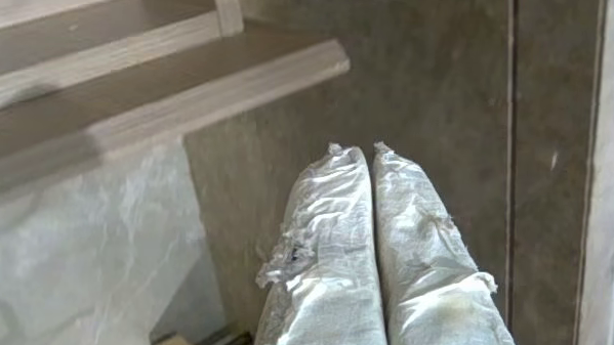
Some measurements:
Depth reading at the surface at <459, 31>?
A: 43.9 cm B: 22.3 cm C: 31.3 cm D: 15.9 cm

A

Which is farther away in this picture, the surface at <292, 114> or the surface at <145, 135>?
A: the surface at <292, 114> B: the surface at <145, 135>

A

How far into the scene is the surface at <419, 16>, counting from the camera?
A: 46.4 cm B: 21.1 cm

A

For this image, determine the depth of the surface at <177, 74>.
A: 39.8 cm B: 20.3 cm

A

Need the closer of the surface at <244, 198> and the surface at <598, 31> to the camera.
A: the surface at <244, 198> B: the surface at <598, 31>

B

